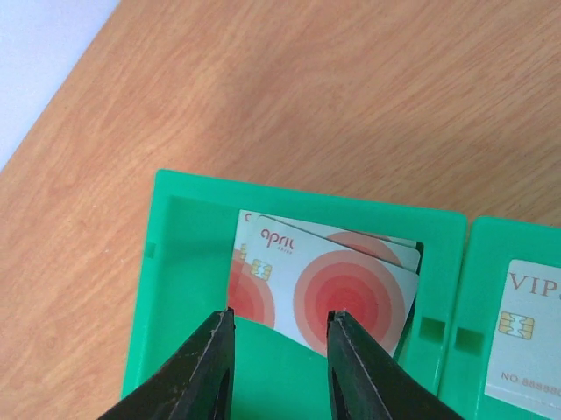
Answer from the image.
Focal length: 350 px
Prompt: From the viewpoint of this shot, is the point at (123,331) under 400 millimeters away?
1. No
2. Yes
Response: 2

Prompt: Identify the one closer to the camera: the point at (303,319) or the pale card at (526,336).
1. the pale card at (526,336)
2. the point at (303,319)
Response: 1

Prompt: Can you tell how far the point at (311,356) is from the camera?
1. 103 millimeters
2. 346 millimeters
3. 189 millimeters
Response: 3

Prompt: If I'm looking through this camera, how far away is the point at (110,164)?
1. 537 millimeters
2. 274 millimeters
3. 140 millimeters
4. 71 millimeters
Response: 2

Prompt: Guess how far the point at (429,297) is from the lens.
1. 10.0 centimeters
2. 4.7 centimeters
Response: 1

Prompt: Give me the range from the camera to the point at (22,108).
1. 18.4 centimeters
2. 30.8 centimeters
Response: 2

